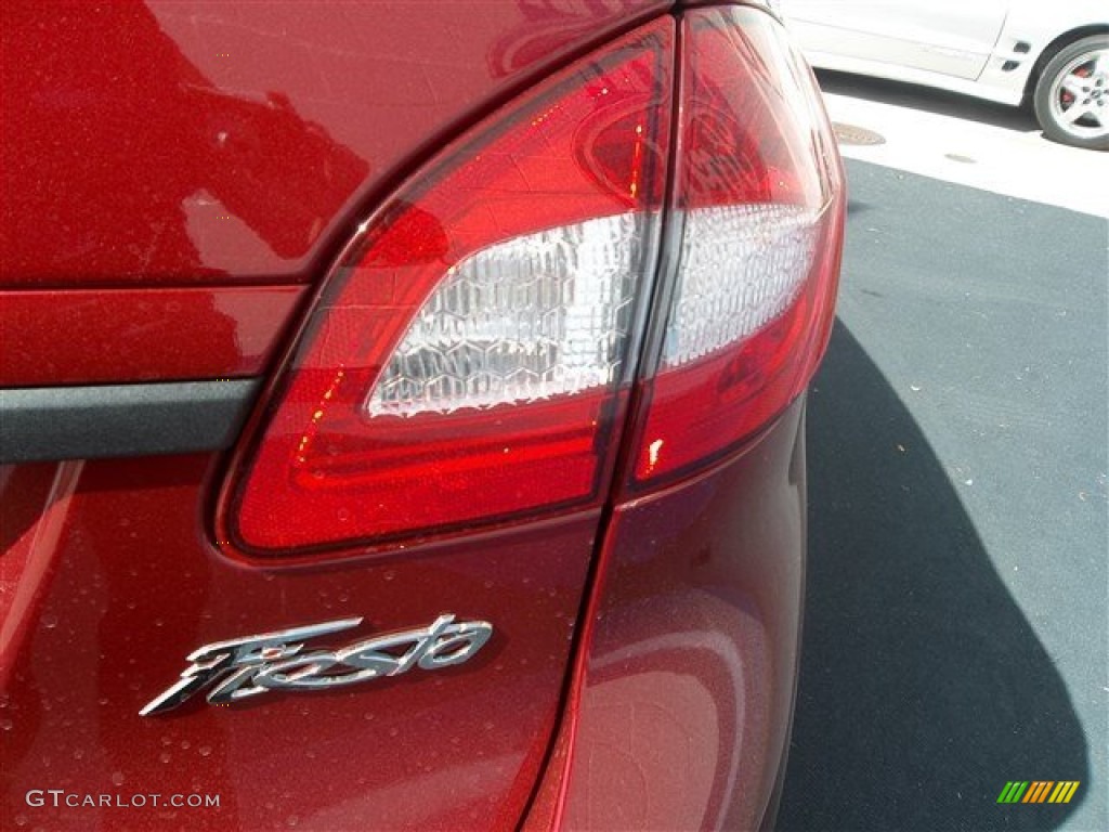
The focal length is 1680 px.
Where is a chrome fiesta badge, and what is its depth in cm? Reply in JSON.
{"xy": [318, 665], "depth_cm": 72.1}
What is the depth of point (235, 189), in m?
0.659
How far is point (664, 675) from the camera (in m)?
0.784
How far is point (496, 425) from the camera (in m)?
0.718
